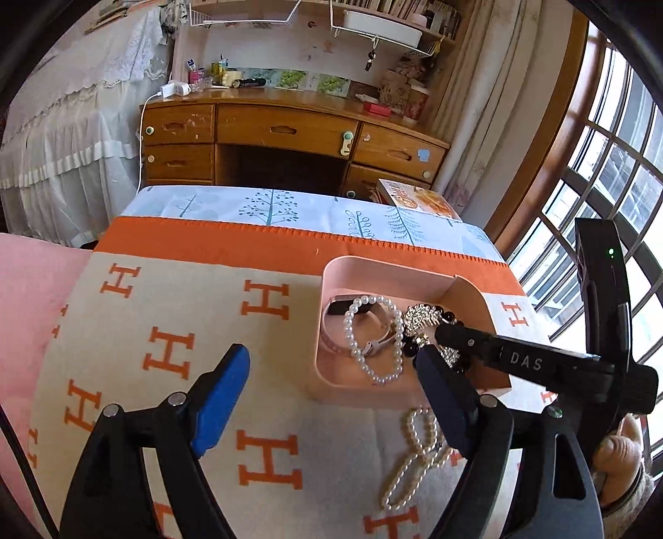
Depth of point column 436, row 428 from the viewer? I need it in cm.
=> 18.3 cm.
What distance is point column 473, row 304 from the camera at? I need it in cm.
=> 24.7 cm or so.
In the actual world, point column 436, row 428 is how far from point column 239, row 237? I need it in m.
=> That's roughly 0.295 m.
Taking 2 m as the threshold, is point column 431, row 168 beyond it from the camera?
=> no
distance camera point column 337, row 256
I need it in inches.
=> It's roughly 12.0 in from the lens.
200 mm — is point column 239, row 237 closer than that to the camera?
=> no
